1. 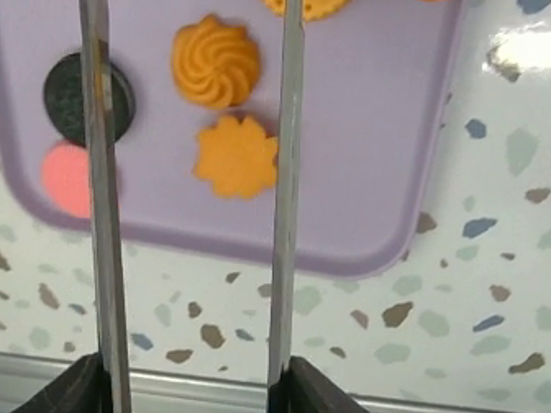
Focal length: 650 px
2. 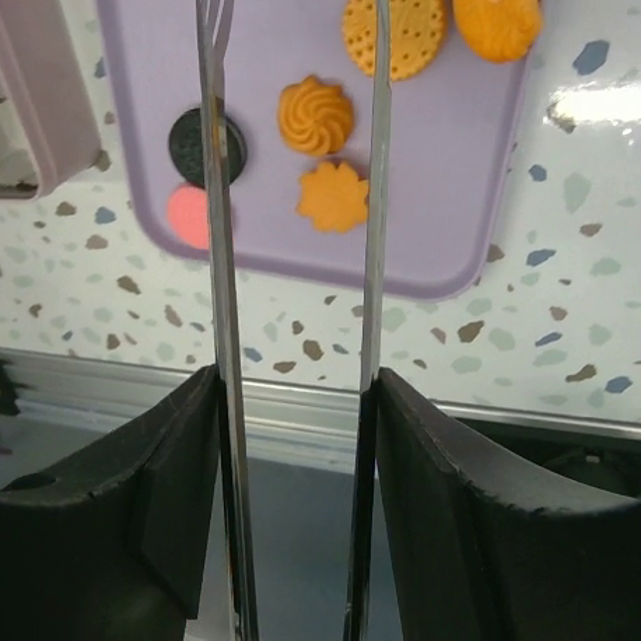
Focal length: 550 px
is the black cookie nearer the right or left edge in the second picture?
left
